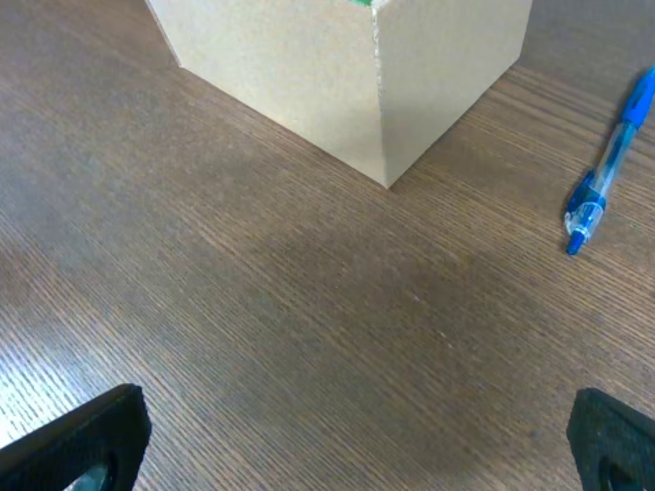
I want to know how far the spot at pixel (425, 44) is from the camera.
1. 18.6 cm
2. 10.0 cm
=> 1
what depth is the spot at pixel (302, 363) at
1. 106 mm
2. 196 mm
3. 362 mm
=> 2
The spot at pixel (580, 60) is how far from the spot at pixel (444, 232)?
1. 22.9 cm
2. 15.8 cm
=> 2
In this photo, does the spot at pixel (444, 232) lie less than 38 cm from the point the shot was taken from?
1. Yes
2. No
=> 1
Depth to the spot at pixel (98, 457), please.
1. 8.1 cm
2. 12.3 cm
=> 1
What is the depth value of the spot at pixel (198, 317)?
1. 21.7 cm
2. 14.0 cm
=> 1
